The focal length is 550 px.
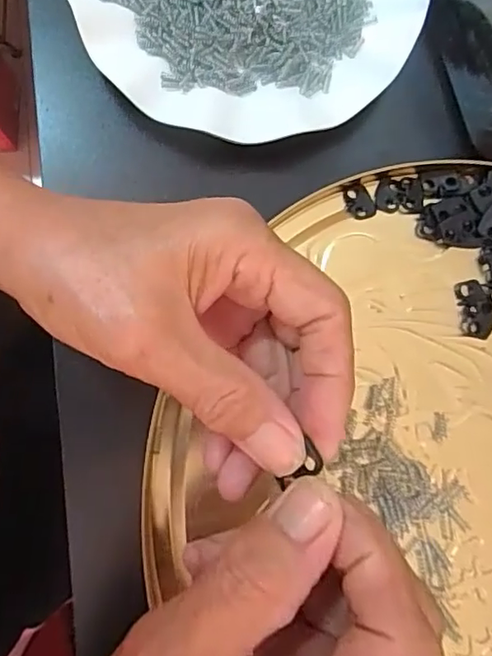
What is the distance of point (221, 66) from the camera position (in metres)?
0.265

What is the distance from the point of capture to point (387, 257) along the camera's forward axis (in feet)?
0.928

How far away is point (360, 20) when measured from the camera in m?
0.273

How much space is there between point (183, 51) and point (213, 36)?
0.019 m

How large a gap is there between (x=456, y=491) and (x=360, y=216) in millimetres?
126

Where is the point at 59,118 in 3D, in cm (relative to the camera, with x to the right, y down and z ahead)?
(-10.7, -12.2, 28.5)

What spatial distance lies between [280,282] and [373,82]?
148 mm

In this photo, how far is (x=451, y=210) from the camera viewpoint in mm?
281

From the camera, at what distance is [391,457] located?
0.911ft

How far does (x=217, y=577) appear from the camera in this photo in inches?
6.97

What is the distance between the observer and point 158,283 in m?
0.172

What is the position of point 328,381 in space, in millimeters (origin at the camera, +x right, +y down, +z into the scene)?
(24, 11, 184)

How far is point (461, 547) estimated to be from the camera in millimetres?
280

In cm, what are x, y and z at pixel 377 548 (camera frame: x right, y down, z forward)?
(3.3, 5.3, 17.7)

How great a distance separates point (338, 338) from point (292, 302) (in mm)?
17

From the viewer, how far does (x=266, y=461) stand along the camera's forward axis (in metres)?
0.191

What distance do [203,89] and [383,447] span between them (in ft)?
0.618
